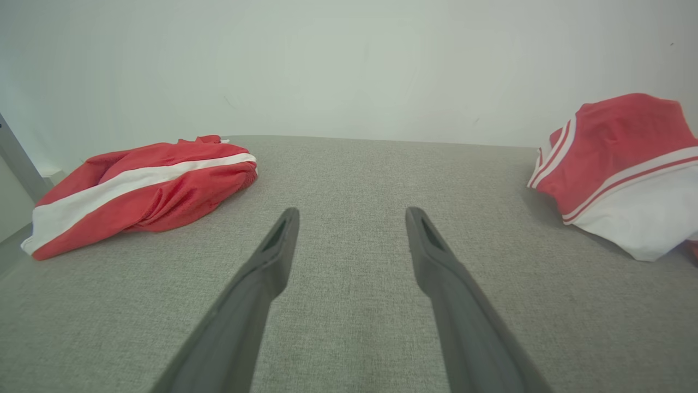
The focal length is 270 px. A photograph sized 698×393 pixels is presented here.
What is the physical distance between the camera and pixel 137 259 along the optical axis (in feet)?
0.769

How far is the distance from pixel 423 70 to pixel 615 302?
527mm

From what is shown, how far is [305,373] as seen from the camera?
0.556 feet

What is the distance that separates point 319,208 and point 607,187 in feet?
0.936

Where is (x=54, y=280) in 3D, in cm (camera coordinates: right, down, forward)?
(-25.8, 6.4, 21.6)

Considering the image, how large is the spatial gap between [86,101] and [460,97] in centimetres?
91.8

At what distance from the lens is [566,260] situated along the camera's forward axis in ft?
0.763

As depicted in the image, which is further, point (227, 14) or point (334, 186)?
point (227, 14)

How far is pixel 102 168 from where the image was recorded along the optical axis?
291 millimetres

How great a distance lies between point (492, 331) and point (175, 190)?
0.928 feet

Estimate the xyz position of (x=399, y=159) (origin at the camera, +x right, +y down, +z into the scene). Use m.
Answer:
(0.075, -0.072, 0.390)

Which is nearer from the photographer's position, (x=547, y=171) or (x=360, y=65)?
(x=547, y=171)

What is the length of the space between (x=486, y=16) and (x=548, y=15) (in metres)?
0.125

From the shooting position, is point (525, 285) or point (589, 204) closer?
point (525, 285)

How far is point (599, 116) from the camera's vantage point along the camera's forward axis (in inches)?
9.95

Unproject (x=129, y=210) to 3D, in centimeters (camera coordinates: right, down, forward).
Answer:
(-20.6, 0.3, 24.1)

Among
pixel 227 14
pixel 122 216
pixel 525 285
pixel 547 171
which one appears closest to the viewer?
pixel 525 285

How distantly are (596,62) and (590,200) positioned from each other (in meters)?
0.515

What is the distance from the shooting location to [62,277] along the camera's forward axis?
22.0 cm

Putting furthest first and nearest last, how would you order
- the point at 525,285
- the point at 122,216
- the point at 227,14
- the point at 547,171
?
the point at 227,14, the point at 547,171, the point at 122,216, the point at 525,285

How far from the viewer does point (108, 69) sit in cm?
59.4

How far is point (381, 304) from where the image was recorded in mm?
201

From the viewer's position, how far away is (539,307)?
0.655 ft
